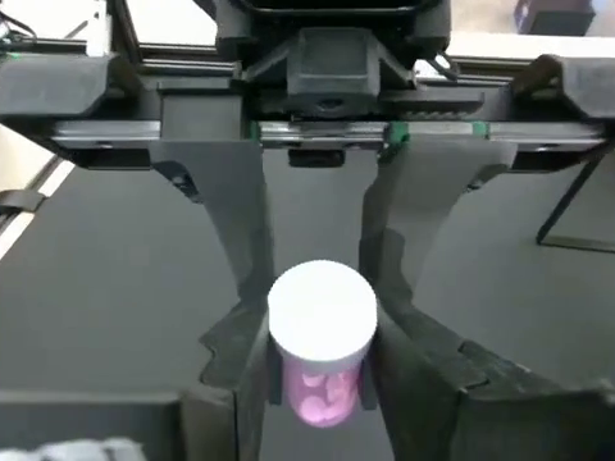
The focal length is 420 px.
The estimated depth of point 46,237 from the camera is 389 mm.
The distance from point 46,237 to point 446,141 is 405 mm.
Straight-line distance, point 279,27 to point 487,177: 71 mm.
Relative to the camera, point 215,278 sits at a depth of 359 mm.
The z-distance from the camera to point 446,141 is 114 mm.
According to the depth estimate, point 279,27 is 111 mm from the camera.
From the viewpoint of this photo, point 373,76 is 109 mm away.
